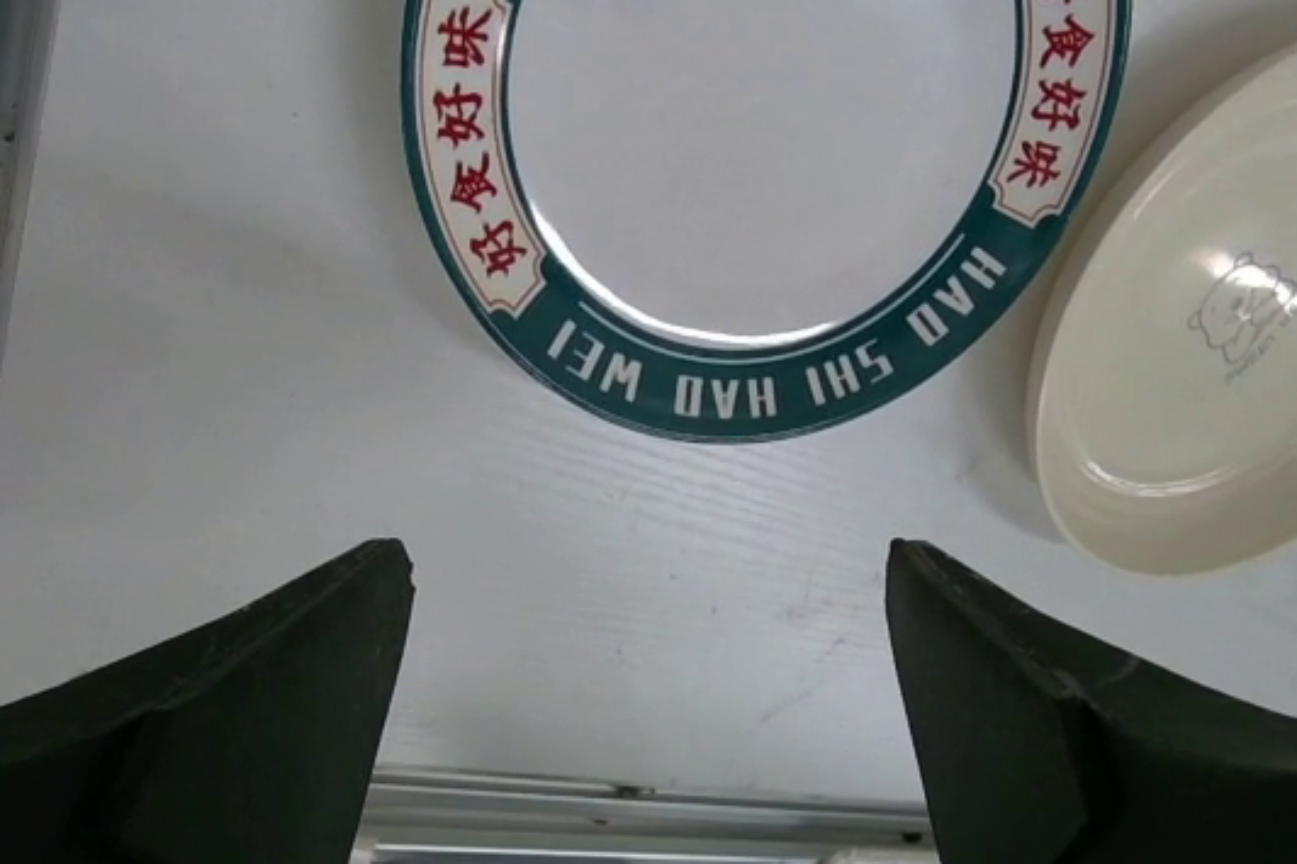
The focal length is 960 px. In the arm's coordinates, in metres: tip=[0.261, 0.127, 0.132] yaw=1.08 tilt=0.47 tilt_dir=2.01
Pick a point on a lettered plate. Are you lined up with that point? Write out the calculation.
Lettered plate: pixel (755, 120)
Going straight down, the gripper lands at: (536, 329)
Error right in the image ≈ 0.060 m
Error up in the image ≈ 0.043 m
Image right, in the arm's axes = (cos(yaw), sin(yaw)) = (cos(1.08), sin(1.08)) = (0.471, 0.882)
Image up, in the arm's axes = (-sin(yaw), cos(yaw)) = (-0.882, 0.471)
Move = error right · image right + error up · image up = 0.060 · (0.471, 0.882) + 0.043 · (-0.882, 0.471) = (-0.010, 0.073) m
New position = tip + move = (0.261, 0.127) + (-0.010, 0.073) = (0.251, 0.200) m
Length of the move = √((-0.010)² + 0.073²) = 0.074 m
Lined up (within 0.02 m)? 0.074 ≥ 0.02, so no
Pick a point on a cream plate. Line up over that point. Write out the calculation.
Cream plate: pixel (1242, 358)
Going straight down, the gripper lands at: (536, 329)
Error right in the image ≈ 0.251 m
Error up in the image ≈ -0.051 m
Image right, in the arm's axes = (cos(yaw), sin(yaw)) = (cos(1.08), sin(1.08)) = (0.471, 0.882)
Image up, in the arm's axes = (-sin(yaw), cos(yaw)) = (-0.882, 0.471)
Move = error right · image right + error up · image up = 0.251 · (0.471, 0.882) + (-0.051) · (-0.882, 0.471) = (0.163, 0.197) m
New position = tip + move = (0.261, 0.127) + (0.163, 0.197) = (0.424, 0.324) m
Length of the move = √(0.163² + 0.197²) = 0.256 m
Lined up before moving (within 0.02 m)? 0.256 ≥ 0.02, so no
